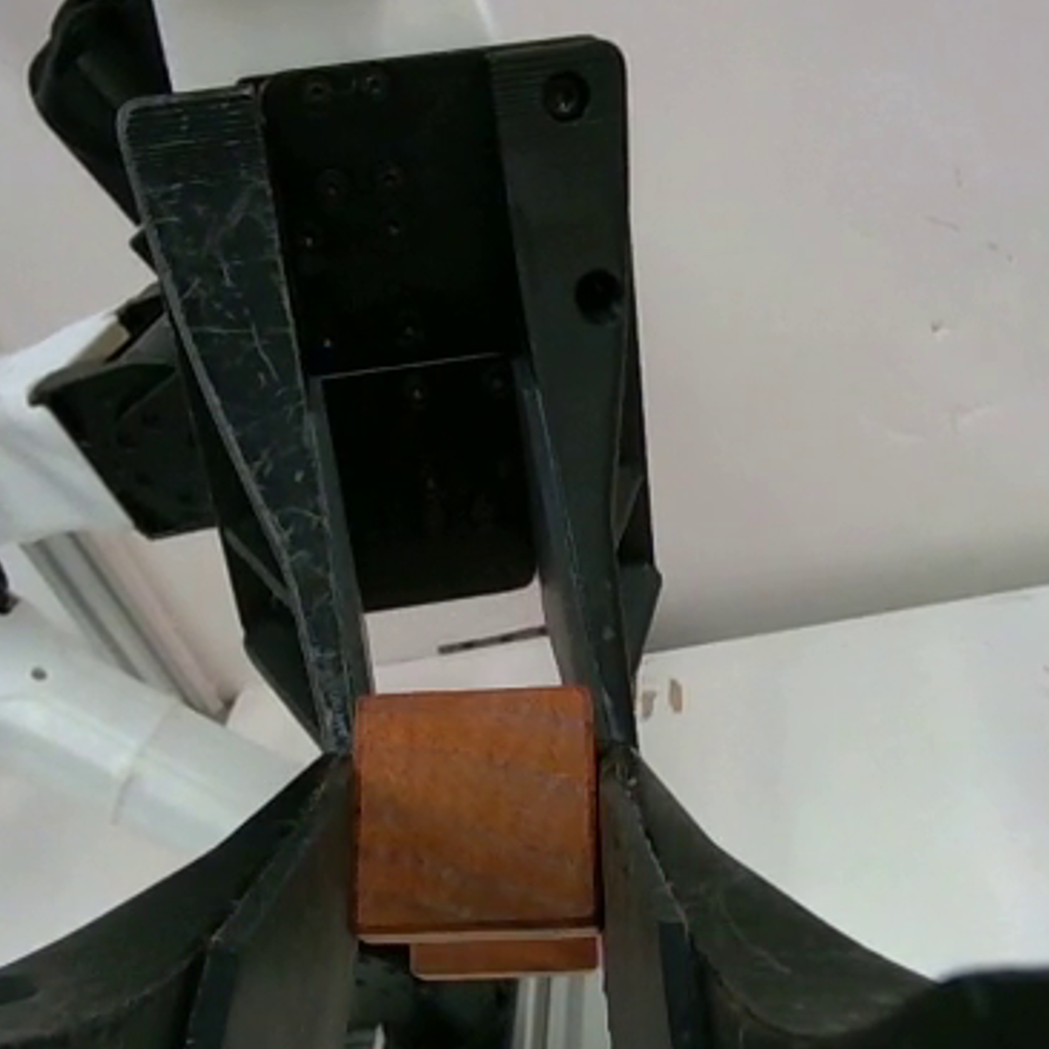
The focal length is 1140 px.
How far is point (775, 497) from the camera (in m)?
0.709
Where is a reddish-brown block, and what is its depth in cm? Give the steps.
Pixel: (474, 778)
Edge pixels: (473, 693), (477, 939)
Size in the image = √((477 - 473)² + (939 - 693)²) = 246 px
Actual size ≈ 3.0 cm
Distance from the camera = focal length · actual size / size in the image = 1140 · 3.0 / 246 = 13.9 cm
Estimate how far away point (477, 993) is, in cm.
56.4
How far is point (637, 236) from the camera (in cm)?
60.8
